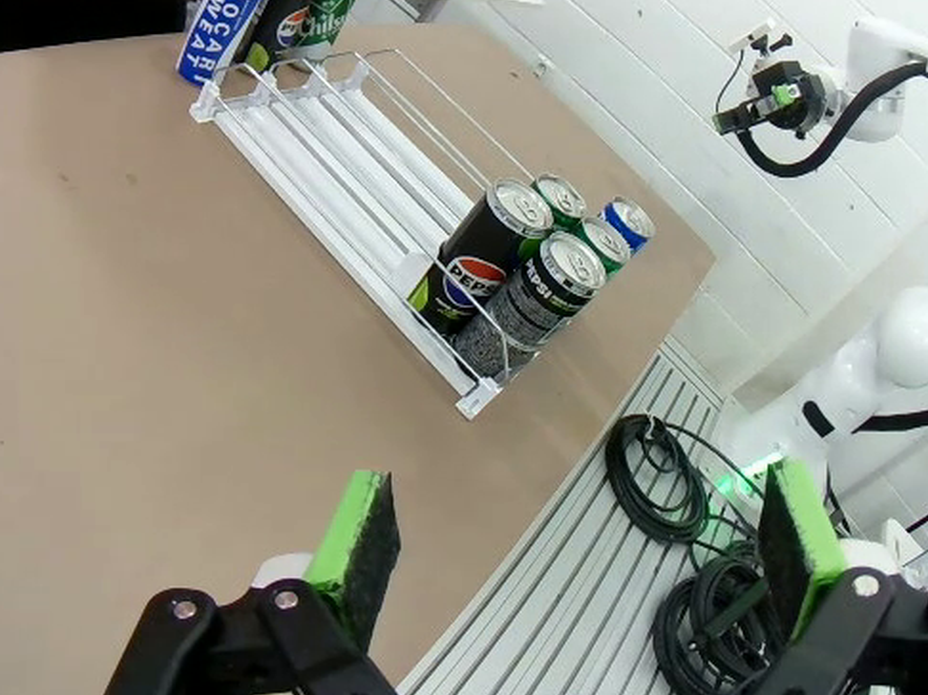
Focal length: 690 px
Input: From this photo, how wide is the black can at 505,228 (cm)?
Output: 5.2 centimetres
Input: how long the black can at 505,228 in real life
(in cm)
Output: 13.4 centimetres
Input: How long would a straight line from the rack at 348,167 to the black can at 505,228 be (cm)?
Output: 23.7 centimetres
